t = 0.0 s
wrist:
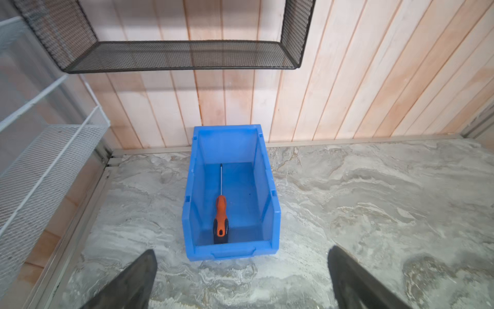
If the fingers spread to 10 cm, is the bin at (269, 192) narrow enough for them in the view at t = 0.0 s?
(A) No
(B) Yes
A

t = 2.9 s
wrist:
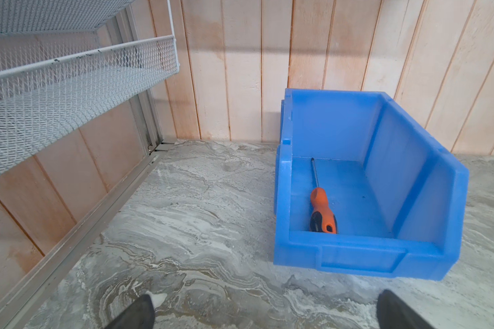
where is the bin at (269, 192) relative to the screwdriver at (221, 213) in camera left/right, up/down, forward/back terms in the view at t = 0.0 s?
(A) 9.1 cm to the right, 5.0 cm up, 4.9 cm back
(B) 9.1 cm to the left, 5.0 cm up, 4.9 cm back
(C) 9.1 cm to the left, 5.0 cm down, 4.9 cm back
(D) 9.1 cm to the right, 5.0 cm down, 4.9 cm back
A

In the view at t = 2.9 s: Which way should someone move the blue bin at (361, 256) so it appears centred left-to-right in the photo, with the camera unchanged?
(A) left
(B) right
A

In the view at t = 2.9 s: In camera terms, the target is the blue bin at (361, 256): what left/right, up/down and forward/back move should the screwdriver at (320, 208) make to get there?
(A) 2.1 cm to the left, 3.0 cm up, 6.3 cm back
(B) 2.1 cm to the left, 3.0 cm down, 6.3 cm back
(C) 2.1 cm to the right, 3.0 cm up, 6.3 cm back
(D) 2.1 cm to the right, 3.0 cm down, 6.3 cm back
D

